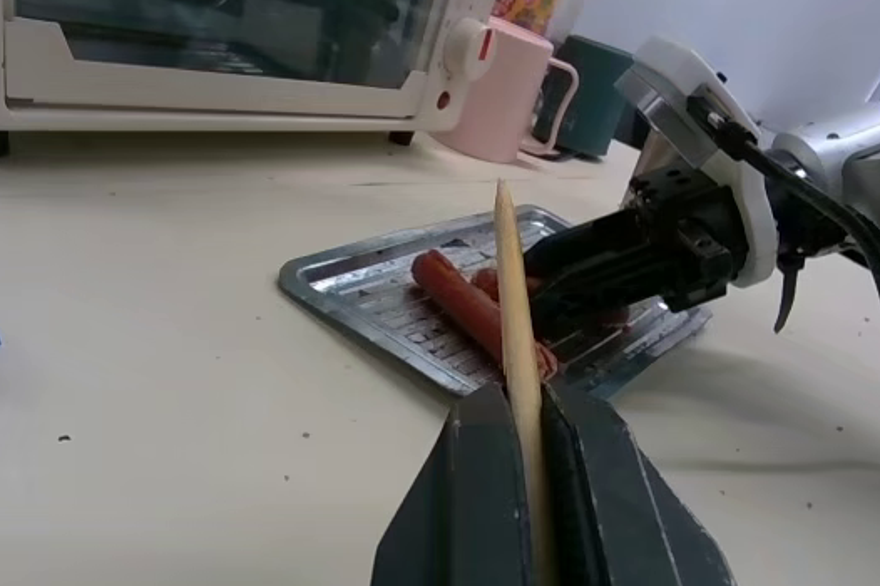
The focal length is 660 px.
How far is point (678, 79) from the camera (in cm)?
25.6
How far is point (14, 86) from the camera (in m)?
0.255
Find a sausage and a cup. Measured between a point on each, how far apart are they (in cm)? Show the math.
Sausage: at (470, 308), depth: about 27.7 cm
Cup: at (494, 128), depth: about 55.3 cm
Difference in the image plane: about 17.9 cm
Depth difference = 55.3 - 27.7 = 27.6 cm
Straight-line distance = sqrt(difference in the image plane^2 + depth difference^2) = sqrt(17.9^2 + 27.6^2) = 32.9 cm
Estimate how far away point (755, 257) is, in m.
0.284
